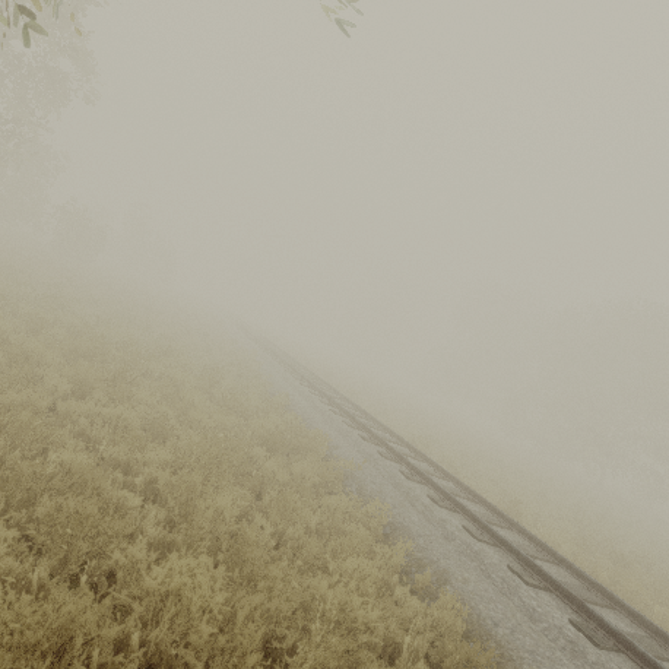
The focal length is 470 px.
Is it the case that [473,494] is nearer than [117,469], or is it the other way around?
[117,469]

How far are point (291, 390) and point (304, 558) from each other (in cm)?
1133

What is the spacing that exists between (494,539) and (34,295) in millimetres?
13598

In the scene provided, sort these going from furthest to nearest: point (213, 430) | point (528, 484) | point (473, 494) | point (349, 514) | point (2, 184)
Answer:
point (2, 184) > point (528, 484) > point (473, 494) > point (213, 430) > point (349, 514)

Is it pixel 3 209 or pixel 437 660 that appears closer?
pixel 437 660

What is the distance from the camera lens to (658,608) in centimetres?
969

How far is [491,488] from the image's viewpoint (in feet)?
50.4

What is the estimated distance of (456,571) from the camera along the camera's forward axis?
6772 mm

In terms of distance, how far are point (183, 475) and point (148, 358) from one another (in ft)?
20.1

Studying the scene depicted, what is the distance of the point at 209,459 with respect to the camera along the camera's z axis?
21.4 ft

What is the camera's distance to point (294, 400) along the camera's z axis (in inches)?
595

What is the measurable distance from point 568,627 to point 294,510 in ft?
12.9

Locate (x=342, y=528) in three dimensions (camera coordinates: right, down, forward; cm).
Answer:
(12, 295, 700)

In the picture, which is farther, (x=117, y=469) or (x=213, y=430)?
(x=213, y=430)

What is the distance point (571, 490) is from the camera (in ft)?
84.3

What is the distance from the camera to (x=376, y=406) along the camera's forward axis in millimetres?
24575

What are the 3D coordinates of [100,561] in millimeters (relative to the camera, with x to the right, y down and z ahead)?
(-2154, 2091, 4167)

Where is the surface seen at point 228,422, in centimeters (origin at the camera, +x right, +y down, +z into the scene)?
(-213, 179, 926)

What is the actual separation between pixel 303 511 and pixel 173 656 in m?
3.29

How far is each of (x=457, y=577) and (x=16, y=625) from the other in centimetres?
576

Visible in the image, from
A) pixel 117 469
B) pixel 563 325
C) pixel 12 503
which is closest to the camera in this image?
pixel 12 503
